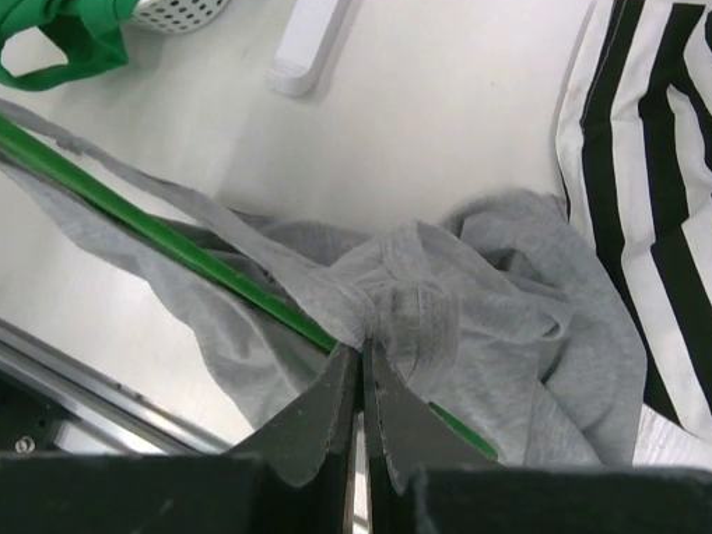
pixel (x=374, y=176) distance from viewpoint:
15.5 inches.
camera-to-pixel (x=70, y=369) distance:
17.5 inches.
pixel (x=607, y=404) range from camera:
12.7 inches.
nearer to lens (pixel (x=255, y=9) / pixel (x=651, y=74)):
Pixel (x=651, y=74).
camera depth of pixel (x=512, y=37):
14.9 inches.
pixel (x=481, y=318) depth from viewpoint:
11.7 inches.
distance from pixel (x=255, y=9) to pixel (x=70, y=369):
12.6 inches.
